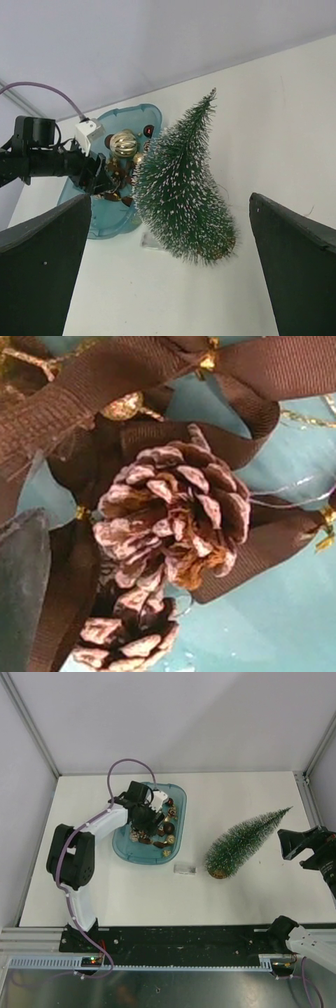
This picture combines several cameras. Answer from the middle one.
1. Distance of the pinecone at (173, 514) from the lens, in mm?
168 millimeters.
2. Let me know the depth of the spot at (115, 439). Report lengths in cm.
19.0 centimeters.
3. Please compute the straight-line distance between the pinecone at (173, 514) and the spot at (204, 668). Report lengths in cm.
8.8 centimeters.
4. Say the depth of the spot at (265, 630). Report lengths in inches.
8.8 inches.
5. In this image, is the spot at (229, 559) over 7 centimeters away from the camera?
Yes.
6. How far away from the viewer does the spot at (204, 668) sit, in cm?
23.3 centimeters.
